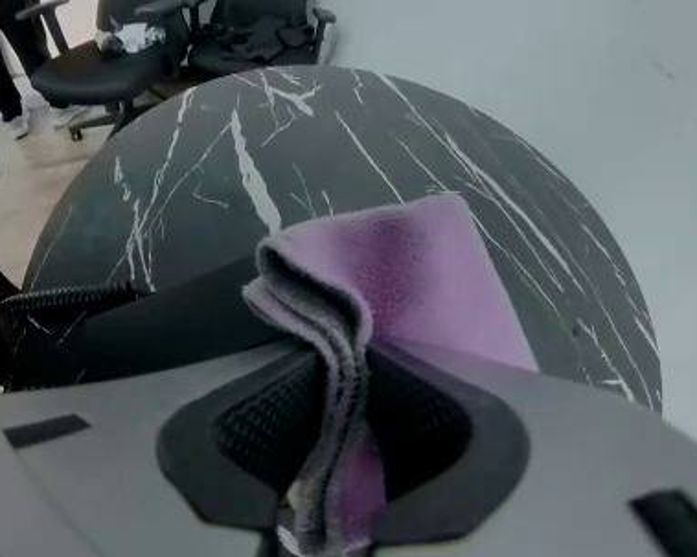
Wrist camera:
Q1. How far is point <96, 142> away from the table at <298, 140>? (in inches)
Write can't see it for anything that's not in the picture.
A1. 56.7

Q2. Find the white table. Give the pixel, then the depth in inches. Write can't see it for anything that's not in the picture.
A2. can't see it

